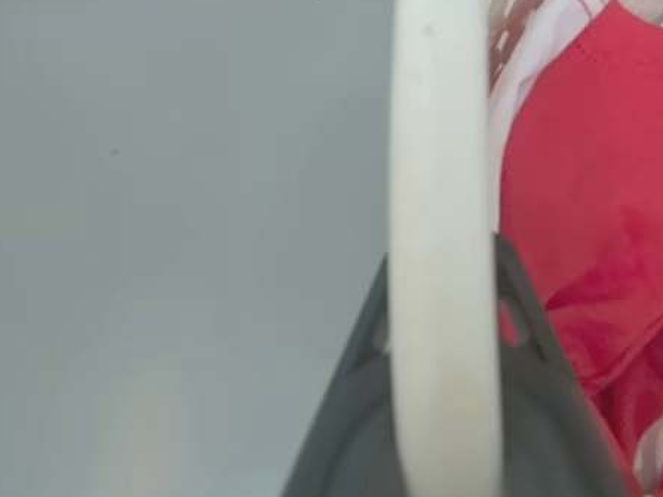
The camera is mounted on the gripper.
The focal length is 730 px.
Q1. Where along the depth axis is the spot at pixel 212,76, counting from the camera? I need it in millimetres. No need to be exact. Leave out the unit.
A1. 256

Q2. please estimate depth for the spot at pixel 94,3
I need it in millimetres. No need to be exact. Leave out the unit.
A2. 264

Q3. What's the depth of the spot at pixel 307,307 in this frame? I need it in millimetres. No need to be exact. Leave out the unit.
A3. 237

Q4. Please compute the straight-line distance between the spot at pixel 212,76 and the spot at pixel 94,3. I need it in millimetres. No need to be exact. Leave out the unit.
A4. 49

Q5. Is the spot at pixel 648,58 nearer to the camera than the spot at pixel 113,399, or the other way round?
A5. spot at pixel 648,58

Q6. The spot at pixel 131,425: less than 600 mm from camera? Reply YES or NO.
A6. YES

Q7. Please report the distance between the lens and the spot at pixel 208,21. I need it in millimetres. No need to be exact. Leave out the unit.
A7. 261

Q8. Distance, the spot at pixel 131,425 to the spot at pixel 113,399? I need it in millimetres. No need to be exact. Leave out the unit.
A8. 9

